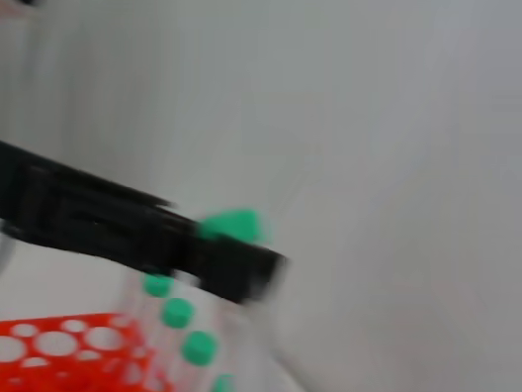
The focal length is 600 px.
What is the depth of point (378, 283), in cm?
45.7
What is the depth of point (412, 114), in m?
0.434
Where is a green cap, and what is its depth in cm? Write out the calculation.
Position in the image: (200, 343)
Edges: (199, 332), (199, 365)
Size in the image = 365 - 332 = 33 px
Physical size: about 1.9 cm
Distance = focal length * physical size / size in the image = 600 * 1.9 / 33 = 34.5 cm
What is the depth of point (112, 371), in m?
0.402
